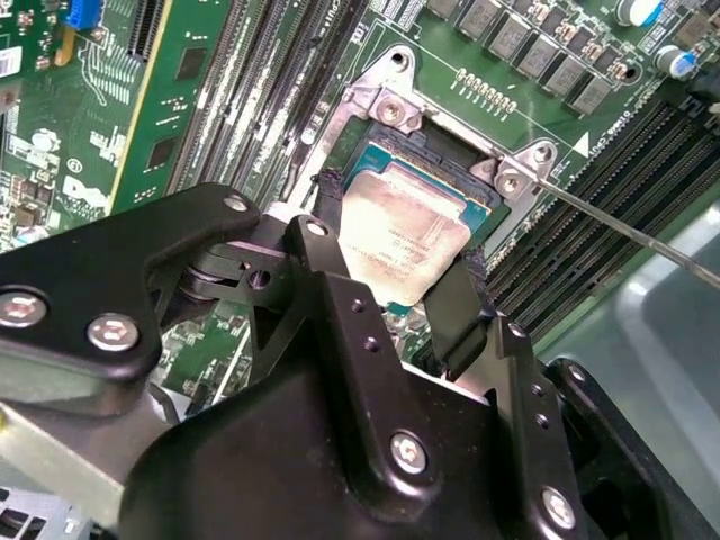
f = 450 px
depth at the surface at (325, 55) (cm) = 13.3
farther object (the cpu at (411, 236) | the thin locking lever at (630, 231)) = cpu
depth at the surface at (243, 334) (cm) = 20.3
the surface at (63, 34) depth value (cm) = 12.4
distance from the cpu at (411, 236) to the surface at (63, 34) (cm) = 11.6
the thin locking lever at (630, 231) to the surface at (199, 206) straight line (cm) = 10.1
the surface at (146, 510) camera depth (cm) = 5.0
